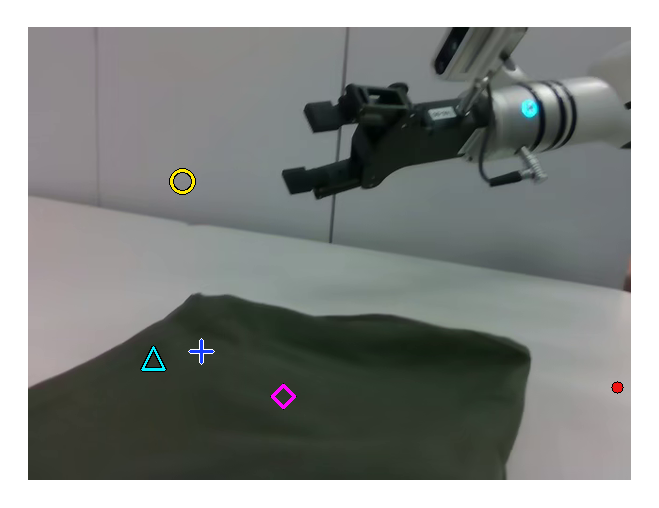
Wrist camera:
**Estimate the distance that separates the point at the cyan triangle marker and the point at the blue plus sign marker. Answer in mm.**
about 31 millimeters

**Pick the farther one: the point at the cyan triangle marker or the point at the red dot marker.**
the point at the red dot marker

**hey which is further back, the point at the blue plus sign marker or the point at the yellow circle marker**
the point at the yellow circle marker

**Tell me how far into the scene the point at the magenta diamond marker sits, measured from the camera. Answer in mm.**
about 353 millimeters

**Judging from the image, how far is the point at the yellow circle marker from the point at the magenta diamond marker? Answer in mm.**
about 608 millimeters

